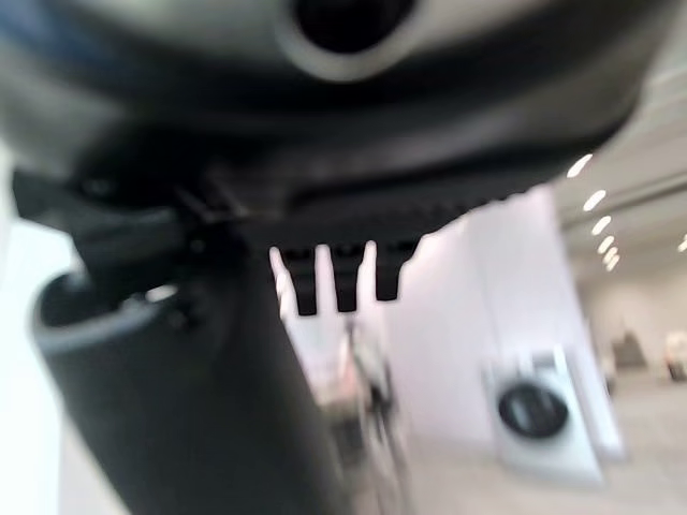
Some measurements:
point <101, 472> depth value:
3 inches
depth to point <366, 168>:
2 inches
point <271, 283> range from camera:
3 inches
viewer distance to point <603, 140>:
2 inches
